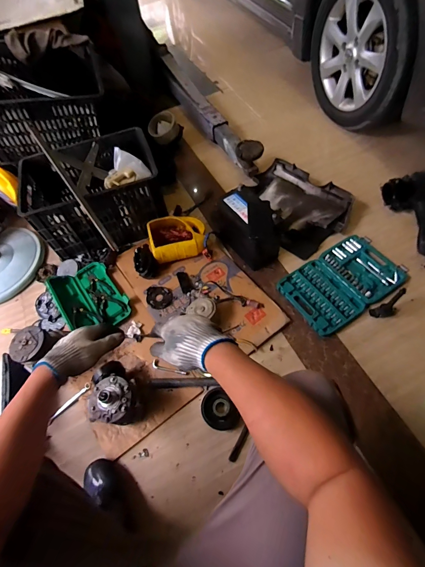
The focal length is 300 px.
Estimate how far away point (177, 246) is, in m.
1.144
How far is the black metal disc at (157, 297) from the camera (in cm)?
111.6
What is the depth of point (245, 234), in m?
1.052
